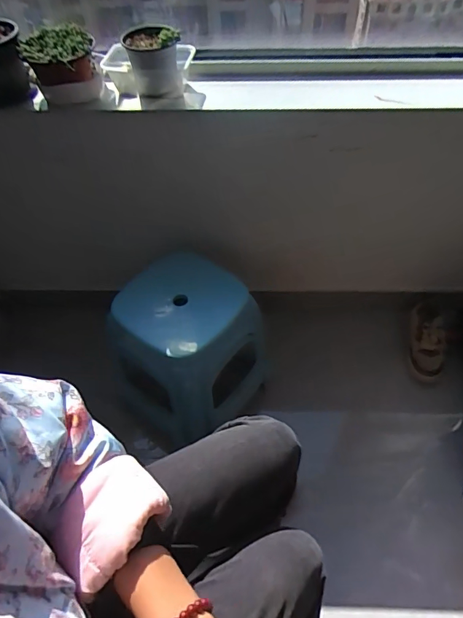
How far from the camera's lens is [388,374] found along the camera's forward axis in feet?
3.750

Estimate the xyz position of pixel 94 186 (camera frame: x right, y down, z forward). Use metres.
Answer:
(-0.321, -0.288, 1.021)

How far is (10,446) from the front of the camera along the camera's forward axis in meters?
0.306

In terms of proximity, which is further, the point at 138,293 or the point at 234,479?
the point at 138,293

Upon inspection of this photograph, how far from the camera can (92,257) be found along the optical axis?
1.196 metres

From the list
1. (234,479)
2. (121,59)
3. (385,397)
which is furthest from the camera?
(385,397)

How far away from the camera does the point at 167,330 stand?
85.3cm

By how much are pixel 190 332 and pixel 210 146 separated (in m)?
0.395

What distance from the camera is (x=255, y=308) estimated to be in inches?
36.58

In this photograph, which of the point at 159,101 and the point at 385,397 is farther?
the point at 385,397

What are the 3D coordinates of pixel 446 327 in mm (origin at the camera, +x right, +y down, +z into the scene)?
(559, 49, 1131)

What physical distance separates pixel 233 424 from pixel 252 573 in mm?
176

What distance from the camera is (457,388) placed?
107.4cm

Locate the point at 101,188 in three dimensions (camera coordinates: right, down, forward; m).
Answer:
(-0.309, -0.284, 1.028)

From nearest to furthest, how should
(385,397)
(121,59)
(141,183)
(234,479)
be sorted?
(234,479)
(121,59)
(141,183)
(385,397)

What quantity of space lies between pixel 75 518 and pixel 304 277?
996 mm

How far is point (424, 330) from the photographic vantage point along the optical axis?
114.1cm

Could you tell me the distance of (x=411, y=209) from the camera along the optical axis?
1057 millimetres

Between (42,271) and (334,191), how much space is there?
82.1cm

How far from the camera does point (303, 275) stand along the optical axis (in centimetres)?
125.3

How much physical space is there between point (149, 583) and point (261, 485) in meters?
0.223

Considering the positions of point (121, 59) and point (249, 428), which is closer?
point (249, 428)

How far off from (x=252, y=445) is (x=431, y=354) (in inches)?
29.64
